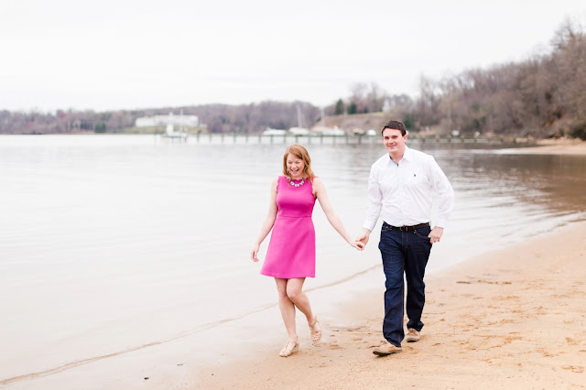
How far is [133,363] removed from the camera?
21.6ft

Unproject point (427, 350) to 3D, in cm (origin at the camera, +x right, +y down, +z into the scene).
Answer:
(127, 147, 595)

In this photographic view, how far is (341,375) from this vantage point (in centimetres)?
547

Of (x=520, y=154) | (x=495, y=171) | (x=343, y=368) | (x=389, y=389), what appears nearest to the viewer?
(x=389, y=389)

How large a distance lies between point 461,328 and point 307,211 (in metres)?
2.18

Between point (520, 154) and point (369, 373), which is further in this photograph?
point (520, 154)

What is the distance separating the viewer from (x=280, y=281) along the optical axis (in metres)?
6.20

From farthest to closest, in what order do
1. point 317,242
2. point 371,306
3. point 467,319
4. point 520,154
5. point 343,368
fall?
1. point 520,154
2. point 317,242
3. point 371,306
4. point 467,319
5. point 343,368

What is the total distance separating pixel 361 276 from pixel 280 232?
191 inches

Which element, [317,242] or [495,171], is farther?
[495,171]

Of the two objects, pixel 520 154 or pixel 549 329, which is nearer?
pixel 549 329

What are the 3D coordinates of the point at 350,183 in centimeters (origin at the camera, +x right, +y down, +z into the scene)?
(292, -58, 3209)

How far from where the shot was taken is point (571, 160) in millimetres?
48969

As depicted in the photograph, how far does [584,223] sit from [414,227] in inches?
455

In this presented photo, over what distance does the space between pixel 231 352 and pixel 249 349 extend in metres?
0.21

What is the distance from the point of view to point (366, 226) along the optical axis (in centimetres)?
607

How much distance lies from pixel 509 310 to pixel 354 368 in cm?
257

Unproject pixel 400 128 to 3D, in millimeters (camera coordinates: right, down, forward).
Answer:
(1002, -618, 5867)

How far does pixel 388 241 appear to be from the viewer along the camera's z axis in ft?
19.6

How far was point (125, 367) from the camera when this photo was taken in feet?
21.2

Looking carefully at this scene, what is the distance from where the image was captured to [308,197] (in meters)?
6.00

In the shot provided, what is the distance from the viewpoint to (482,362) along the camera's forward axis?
5.20m

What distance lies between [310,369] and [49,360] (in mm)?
2927
